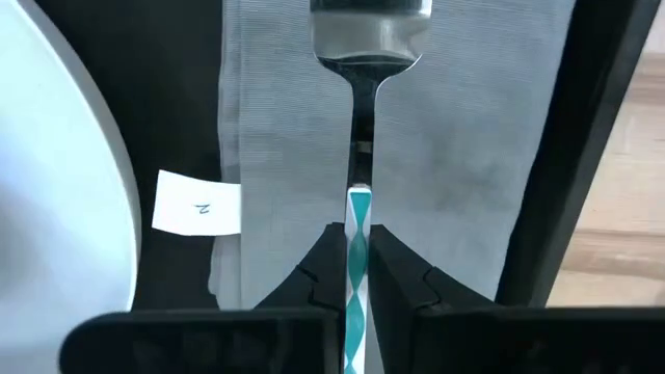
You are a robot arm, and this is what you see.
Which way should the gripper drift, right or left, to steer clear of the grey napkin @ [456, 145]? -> left
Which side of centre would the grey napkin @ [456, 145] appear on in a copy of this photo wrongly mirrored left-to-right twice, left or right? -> right
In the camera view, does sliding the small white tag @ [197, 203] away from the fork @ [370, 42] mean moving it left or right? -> left
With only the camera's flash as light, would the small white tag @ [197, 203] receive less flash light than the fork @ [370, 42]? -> yes
